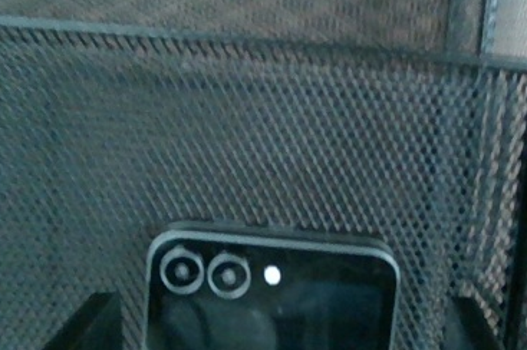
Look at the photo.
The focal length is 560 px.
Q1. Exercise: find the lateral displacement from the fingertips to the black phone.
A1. It's 0.7 centimetres left.

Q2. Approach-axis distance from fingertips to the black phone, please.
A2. About 1.1 centimetres along the axis.

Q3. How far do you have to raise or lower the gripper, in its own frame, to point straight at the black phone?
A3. Move 1.2 centimetres down.

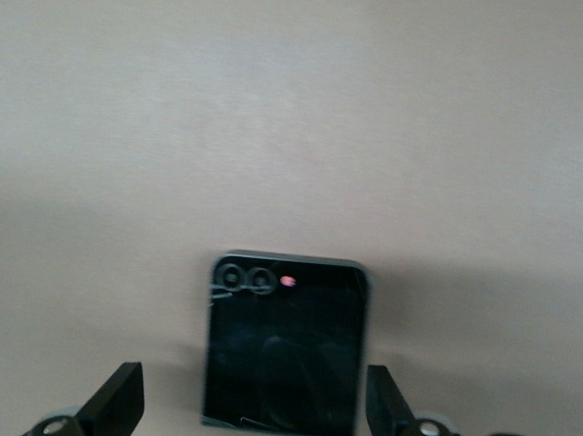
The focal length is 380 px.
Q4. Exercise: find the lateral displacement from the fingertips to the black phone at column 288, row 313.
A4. It's 1.3 centimetres right.

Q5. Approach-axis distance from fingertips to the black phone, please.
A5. About 0.9 centimetres along the axis.

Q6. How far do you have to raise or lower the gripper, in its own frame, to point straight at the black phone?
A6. Move 2.4 centimetres up.

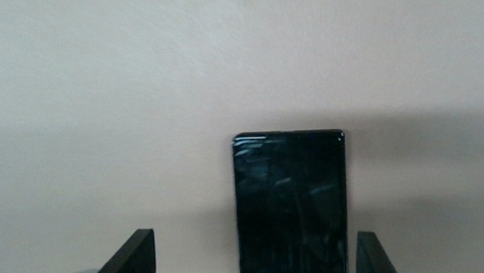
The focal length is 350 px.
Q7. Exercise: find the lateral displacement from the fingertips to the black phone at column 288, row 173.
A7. It's 1.6 centimetres right.

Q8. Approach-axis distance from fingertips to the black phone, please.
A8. About 5.1 centimetres along the axis.

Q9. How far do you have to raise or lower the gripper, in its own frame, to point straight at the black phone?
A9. Move 1.8 centimetres up.

